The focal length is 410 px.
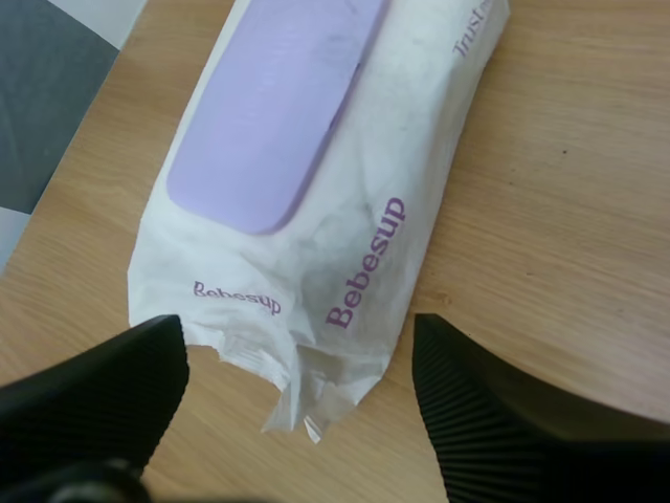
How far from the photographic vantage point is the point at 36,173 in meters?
0.39

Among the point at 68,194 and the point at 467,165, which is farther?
the point at 68,194

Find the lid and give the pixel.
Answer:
[272,104]

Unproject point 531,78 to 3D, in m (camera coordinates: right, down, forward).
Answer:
(0.082, -0.075, 0.175)

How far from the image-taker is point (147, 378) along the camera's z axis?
0.09 meters

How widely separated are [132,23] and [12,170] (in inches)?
7.19

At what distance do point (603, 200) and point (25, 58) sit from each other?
1.434ft

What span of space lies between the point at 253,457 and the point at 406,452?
0.09 m

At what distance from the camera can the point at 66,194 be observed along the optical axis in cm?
37.7

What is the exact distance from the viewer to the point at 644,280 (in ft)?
0.46

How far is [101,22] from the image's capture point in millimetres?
379

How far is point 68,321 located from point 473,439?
36.8cm

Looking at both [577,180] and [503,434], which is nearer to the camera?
[503,434]

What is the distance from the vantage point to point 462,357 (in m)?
0.08

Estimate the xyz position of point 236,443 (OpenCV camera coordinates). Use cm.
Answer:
(-6.2, 11.2, 23.5)

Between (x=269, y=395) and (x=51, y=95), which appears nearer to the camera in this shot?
(x=269, y=395)

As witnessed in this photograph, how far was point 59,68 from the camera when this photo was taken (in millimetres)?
364

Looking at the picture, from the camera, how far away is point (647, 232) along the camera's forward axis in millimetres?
143
